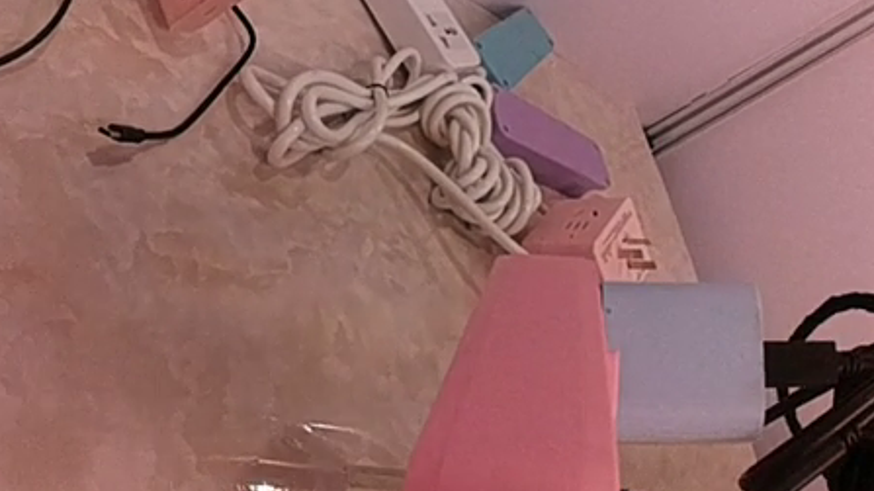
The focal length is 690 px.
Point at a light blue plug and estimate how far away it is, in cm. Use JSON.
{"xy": [515, 45], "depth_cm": 59.0}
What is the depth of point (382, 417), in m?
0.327
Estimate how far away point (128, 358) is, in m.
0.238
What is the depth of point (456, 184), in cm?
42.9
